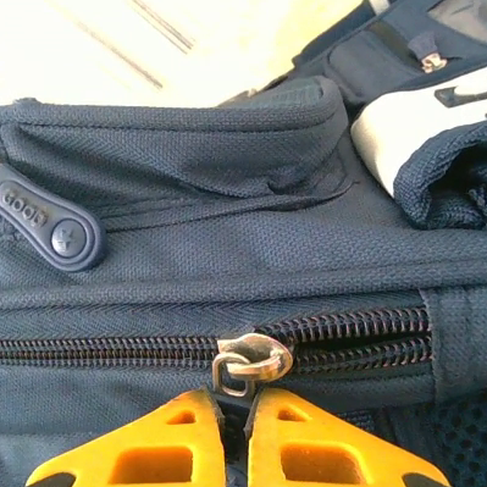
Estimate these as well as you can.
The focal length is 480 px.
What's the forward offset of the metal zipper slider from the fingertips along the tool axis? Answer in mm. Roughly is fine. Digits only. 8
As viewed from the wrist camera, by how much is the metal zipper slider above or below the gripper's line? Answer in mm. Roughly is fine. Digits only. Use signs: + is down. -11
